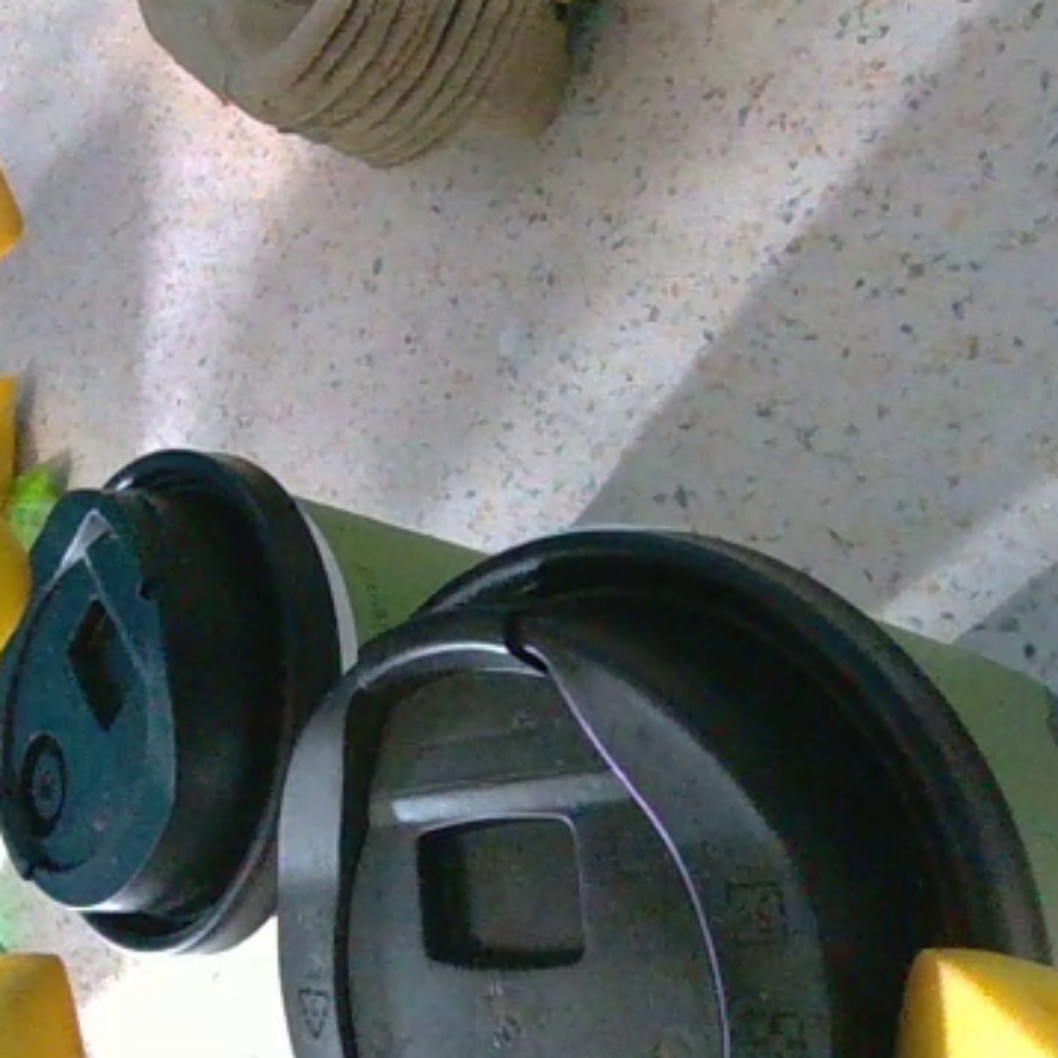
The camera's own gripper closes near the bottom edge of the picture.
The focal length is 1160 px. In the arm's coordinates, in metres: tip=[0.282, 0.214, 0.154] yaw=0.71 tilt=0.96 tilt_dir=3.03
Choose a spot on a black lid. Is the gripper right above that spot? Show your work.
Black lid: at (636, 820)
Where the gripper would land: (630, 984)
Gap right in the image ≈ 0.002 m
Gap up in the image ≈ 0.015 m
Image right, in the arm's axes = (cos(yaw), sin(yaw)) = (cos(0.71), sin(0.71)) = (0.758, 0.652)
Image up, in the arm's axes = (-sin(yaw), cos(yaw)) = (-0.652, 0.758)
Move = gap right × image right + gap up × image up = 0.002 × (0.758, 0.652) + 0.015 × (-0.652, 0.758) = (-0.008, 0.013) m
Target = tip + move = (0.282, 0.214) + (-0.008, 0.013) = (0.274, 0.227) m
Length of the move = √((-0.008)² + 0.013²) = 0.015 m
Lined up (within 0.02 m)? 0.015 < 0.02, so yes
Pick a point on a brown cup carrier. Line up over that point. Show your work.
Brown cup carrier: at (367, 7)
Where the gripper would land: (630, 984)
Gap right in the image ≈ -0.090 m
Gap up in the image ≈ 0.173 m
Image right, in the arm's axes = (cos(yaw), sin(yaw)) = (cos(0.71), sin(0.71)) = (0.758, 0.652)
Image up, in the arm's axes = (-sin(yaw), cos(yaw)) = (-0.652, 0.758)
Move = gap right × image right + gap up × image up = -0.090 × (0.758, 0.652) + 0.173 × (-0.652, 0.758) = (-0.181, 0.072) m
Target = tip + move = (0.282, 0.214) + (-0.181, 0.072) = (0.101, 0.286) m
Length of the move = √((-0.181)² + 0.072²) = 0.195 m
Lined up before moving (within 0.02 m)? 0.195 ≥ 0.02, so no
